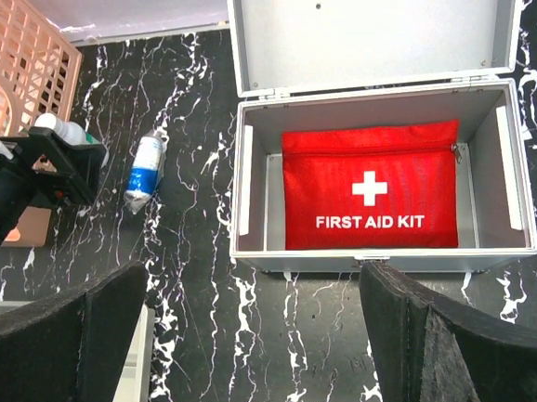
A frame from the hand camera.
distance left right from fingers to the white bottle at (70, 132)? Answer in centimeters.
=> 24.3 left
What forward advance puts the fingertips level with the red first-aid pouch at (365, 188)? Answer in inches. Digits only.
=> 7.8
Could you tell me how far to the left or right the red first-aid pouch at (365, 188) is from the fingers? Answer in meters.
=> 0.112 right
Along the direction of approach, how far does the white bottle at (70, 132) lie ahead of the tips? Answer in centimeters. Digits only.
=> 30.7
